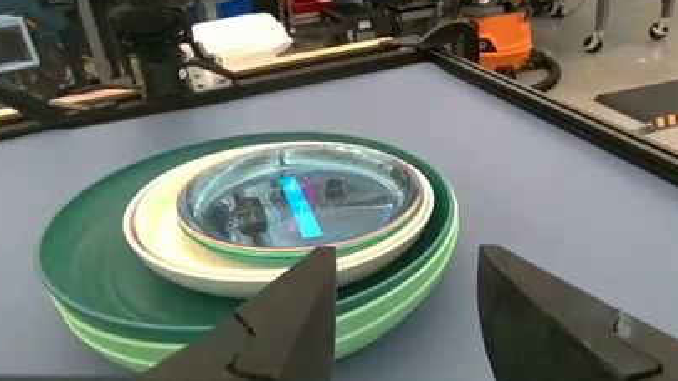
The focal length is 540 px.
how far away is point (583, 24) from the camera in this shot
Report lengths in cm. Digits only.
413.5
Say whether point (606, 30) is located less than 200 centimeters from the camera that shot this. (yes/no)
No
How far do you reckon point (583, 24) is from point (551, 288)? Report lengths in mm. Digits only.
4654
